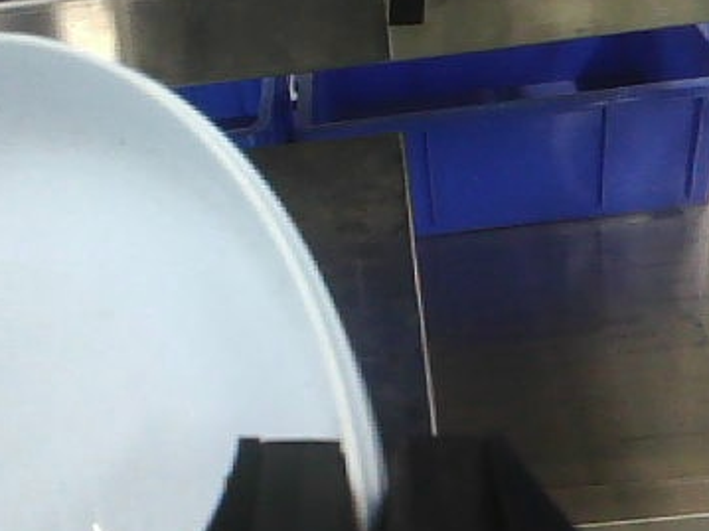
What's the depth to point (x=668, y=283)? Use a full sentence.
In this image, the depth of point (x=668, y=283) is roughly 1.087 meters.
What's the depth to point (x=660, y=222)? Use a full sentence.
In this image, the depth of point (x=660, y=222) is roughly 1.175 meters.
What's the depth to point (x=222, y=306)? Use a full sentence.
In this image, the depth of point (x=222, y=306) is roughly 0.156 meters.
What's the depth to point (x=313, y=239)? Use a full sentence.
In this image, the depth of point (x=313, y=239) is roughly 0.500 meters.
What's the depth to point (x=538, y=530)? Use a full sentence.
In this image, the depth of point (x=538, y=530) is roughly 0.094 meters.
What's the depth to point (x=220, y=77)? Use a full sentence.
In this image, the depth of point (x=220, y=77) is roughly 0.549 meters.
